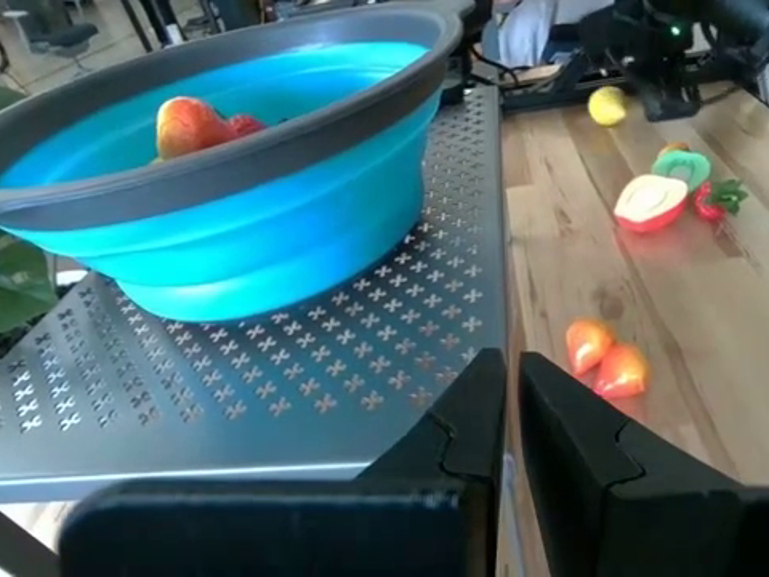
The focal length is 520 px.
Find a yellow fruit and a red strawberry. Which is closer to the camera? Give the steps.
Yellow fruit: pixel (606, 104), depth ≈ 63.2 cm
Red strawberry: pixel (720, 197), depth ≈ 43.5 cm
Depths: 43.5 < 63.2
Answer: red strawberry
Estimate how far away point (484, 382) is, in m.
0.09
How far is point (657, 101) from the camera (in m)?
0.53
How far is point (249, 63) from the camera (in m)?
0.29
